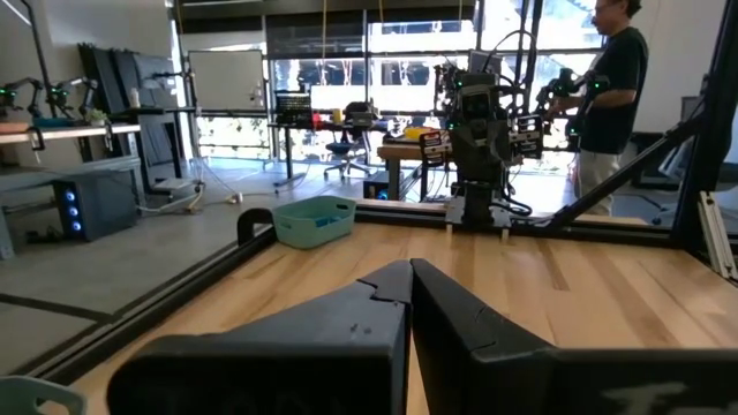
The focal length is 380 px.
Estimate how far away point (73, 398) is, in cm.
25.6
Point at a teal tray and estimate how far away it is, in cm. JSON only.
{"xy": [314, 232], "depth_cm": 65.1}
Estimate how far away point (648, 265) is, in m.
0.596
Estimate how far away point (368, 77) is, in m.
4.380
